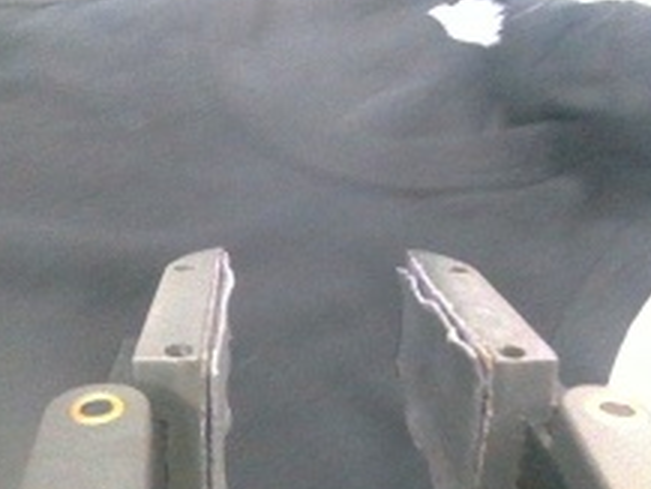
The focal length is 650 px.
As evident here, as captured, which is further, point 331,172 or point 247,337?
point 331,172

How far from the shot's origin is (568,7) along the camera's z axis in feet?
0.763

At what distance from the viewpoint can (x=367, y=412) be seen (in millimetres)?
155

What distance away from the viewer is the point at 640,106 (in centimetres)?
20.3

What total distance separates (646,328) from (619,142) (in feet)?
0.200

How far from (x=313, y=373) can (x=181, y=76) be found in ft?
0.372

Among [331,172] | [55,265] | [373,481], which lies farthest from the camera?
[331,172]

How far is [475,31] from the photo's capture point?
240mm

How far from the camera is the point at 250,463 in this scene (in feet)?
0.477

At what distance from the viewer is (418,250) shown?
0.183m

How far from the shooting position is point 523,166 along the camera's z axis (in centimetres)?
20.4

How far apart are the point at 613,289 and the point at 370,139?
0.080 meters

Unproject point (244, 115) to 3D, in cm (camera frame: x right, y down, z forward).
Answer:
(-2.6, -4.1, 20.8)

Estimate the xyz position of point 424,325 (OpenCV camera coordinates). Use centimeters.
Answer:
(1.4, 1.2, 9.7)

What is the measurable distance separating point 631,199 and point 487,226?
4.5cm

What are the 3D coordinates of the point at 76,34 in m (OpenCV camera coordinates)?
(-0.088, -0.074, 0.224)

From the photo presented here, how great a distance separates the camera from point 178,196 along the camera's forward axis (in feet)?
0.612

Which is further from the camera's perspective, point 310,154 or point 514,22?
point 514,22

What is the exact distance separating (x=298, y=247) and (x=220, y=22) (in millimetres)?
101

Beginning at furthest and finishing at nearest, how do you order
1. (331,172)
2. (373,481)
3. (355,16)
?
1. (355,16)
2. (331,172)
3. (373,481)

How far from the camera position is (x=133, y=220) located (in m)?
0.181

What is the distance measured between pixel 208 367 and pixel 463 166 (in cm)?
14.4

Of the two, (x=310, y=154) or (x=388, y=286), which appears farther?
(x=310, y=154)
